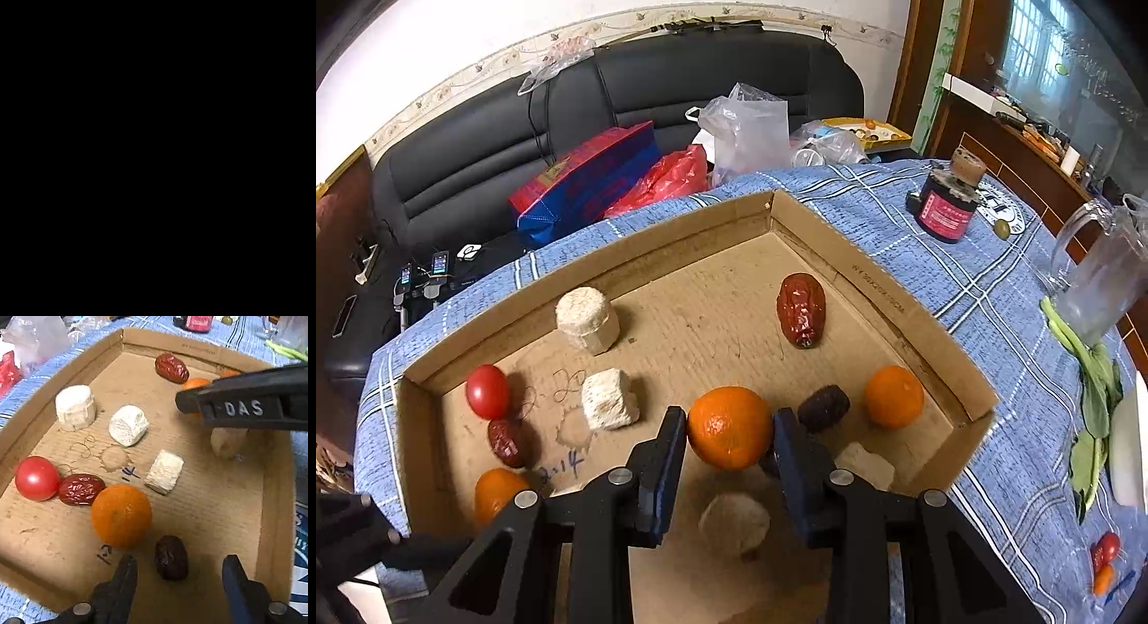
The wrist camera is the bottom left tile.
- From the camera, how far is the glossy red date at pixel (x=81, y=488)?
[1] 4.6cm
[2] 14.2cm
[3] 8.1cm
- [2] 14.2cm
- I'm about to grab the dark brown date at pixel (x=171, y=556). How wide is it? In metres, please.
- 0.019m
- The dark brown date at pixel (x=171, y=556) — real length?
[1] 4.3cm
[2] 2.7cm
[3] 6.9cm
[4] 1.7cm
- [2] 2.7cm
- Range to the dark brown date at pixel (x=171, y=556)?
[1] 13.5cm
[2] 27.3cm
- [1] 13.5cm
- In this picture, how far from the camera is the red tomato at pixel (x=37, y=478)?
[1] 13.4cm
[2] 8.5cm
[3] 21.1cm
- [1] 13.4cm
